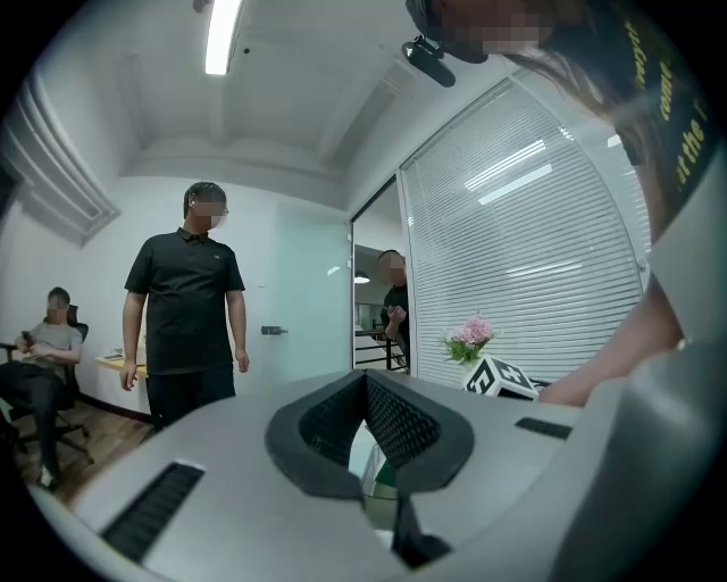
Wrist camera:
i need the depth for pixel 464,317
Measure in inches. 31.3
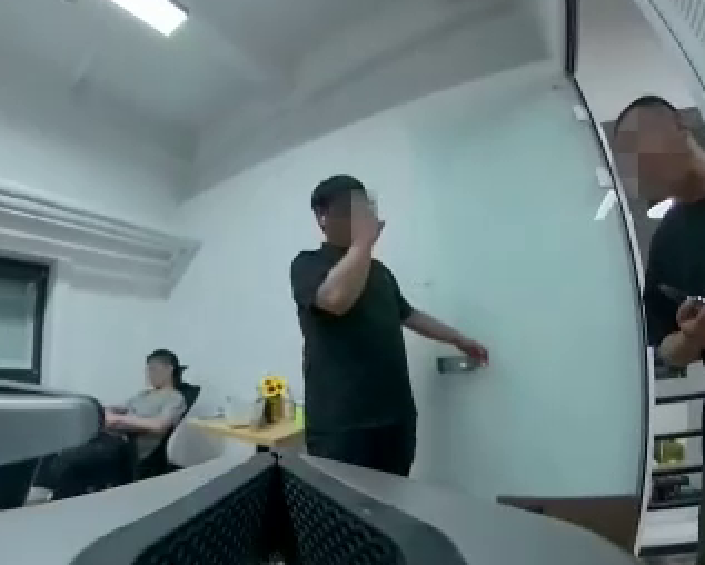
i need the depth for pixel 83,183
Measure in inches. 81.7
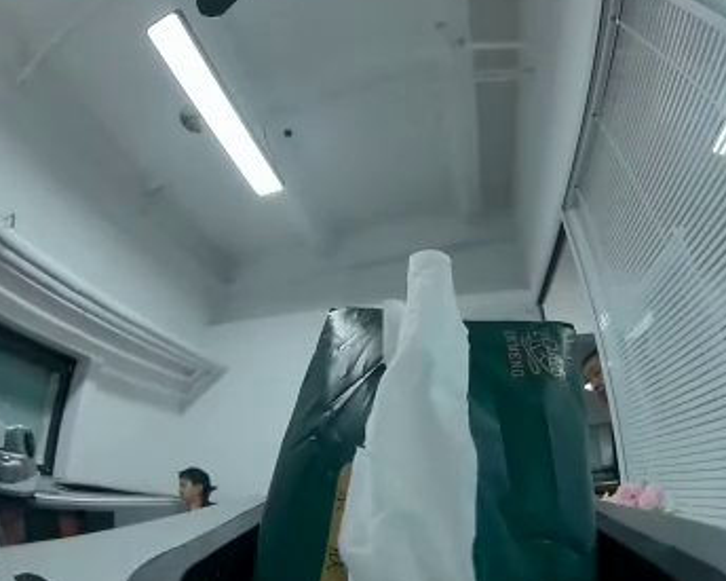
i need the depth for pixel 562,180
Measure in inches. 55.3
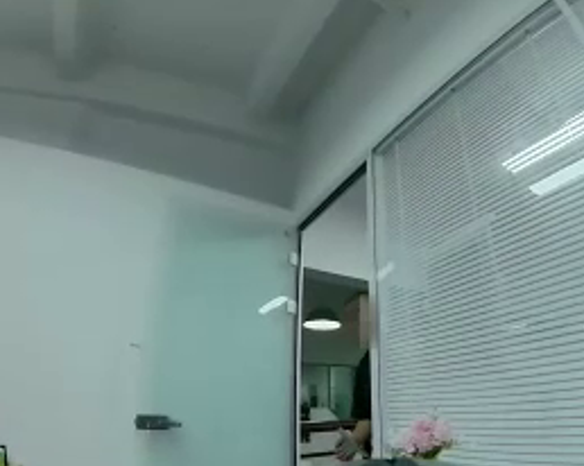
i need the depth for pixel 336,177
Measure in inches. 82.7
